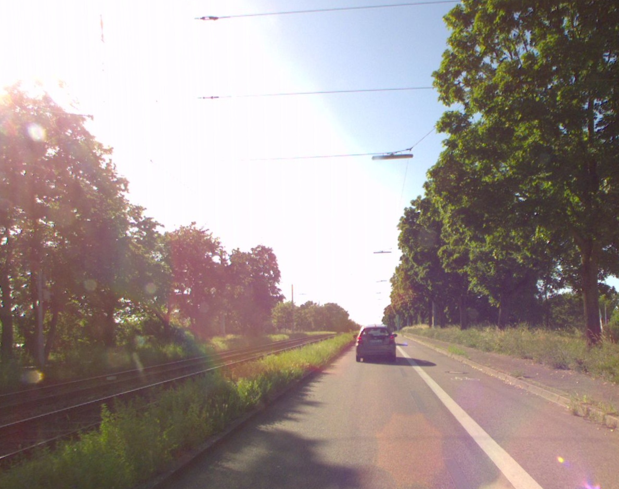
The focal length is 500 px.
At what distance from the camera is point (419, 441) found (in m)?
6.04

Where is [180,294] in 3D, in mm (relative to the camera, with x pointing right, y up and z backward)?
(-12271, -4993, -50908)

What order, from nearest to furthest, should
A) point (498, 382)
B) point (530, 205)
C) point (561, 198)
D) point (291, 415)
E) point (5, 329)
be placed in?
point (291, 415) → point (498, 382) → point (530, 205) → point (561, 198) → point (5, 329)

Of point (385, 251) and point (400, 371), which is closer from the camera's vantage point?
point (400, 371)

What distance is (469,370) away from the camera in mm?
15536

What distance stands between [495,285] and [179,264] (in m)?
31.4

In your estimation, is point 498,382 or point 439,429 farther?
point 498,382

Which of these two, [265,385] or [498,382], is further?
[498,382]

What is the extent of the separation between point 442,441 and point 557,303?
3619 centimetres

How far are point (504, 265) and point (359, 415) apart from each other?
21.5 m

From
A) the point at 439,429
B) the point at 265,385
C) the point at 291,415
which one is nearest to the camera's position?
the point at 439,429

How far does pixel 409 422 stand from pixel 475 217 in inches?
346

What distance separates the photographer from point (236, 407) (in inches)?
311

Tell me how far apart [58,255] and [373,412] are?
23185 millimetres

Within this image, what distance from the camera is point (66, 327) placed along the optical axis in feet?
159

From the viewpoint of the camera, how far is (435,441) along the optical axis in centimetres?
596

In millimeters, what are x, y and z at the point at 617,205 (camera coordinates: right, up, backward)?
(7784, 997, -12127)

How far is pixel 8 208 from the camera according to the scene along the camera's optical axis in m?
21.3

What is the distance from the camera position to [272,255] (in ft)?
250

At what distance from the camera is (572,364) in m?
12.4

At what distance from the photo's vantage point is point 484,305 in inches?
2157

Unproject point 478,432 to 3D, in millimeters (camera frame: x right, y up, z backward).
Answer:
(2326, -2522, -6420)

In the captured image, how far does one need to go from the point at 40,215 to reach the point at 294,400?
18.5 metres
